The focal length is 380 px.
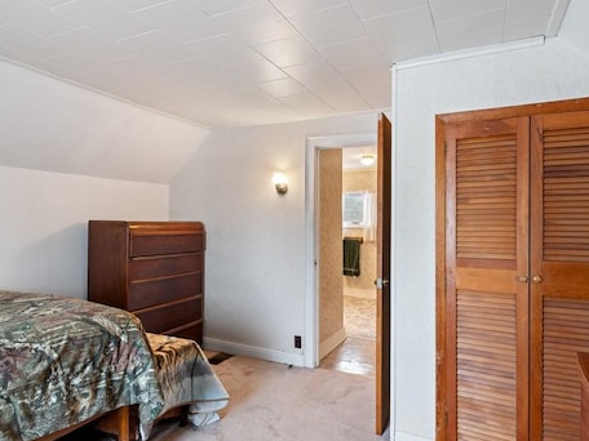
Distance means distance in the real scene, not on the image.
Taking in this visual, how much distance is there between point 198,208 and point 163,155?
641 millimetres

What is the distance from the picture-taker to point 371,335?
443cm

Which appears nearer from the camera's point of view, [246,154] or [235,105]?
[235,105]

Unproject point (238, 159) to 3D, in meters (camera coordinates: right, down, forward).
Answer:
(-0.56, -0.63, 3.88)

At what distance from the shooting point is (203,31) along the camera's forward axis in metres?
1.96

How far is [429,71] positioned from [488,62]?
32 cm

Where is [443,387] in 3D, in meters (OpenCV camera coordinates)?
(0.86, 0.95, 2.09)

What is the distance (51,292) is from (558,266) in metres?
3.73

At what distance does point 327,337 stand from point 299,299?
64cm

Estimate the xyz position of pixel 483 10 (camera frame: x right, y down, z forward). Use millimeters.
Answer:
(871, -963, 1638)

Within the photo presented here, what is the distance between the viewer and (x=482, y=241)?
199 cm

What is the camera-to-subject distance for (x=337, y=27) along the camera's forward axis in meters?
1.84

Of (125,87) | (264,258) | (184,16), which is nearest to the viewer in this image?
(184,16)

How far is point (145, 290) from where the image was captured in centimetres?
336

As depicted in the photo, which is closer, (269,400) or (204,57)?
(204,57)

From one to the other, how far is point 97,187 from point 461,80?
3.26 meters

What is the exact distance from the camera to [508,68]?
1.93 metres

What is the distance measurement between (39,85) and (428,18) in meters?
2.51

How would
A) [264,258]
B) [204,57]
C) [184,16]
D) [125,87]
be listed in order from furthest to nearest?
[264,258], [125,87], [204,57], [184,16]

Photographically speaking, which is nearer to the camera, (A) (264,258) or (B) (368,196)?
(A) (264,258)

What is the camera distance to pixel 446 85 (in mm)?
2106

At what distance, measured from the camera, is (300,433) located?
238 cm

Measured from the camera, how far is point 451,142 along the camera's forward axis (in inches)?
81.6
